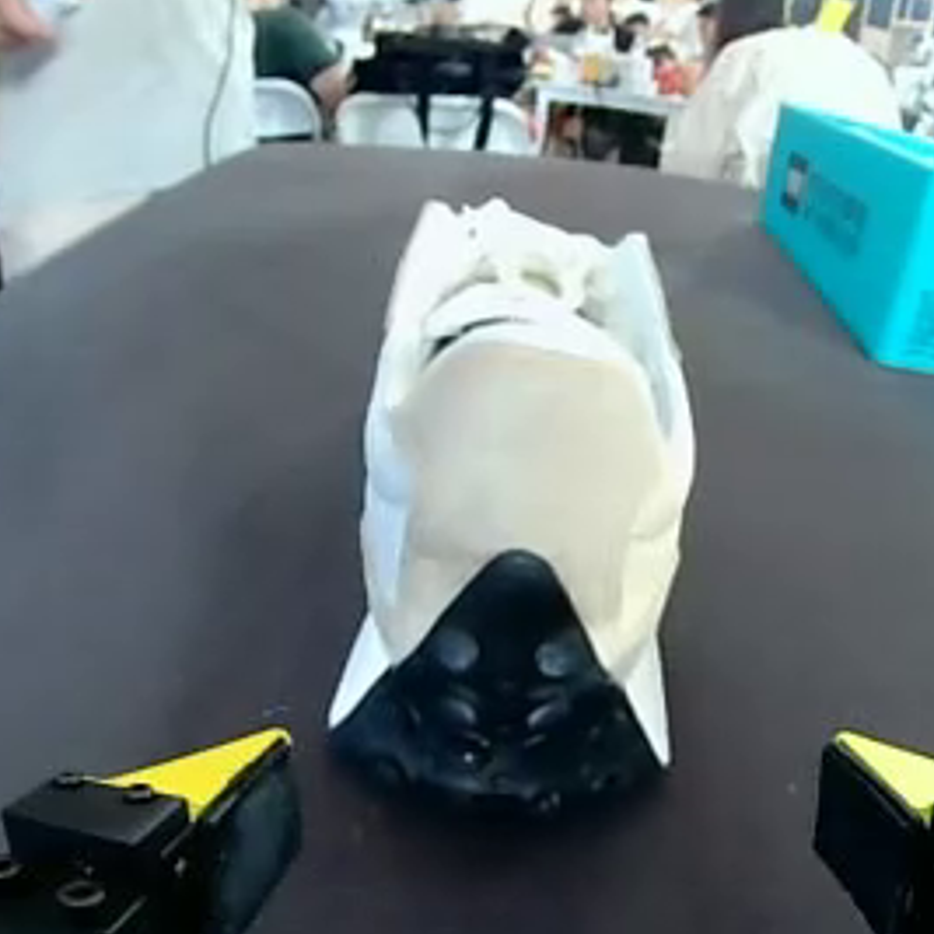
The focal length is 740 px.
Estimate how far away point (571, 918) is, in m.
0.157
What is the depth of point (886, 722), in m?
0.217
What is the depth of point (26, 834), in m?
0.062
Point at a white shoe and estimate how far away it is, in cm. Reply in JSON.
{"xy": [526, 421], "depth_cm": 13.9}
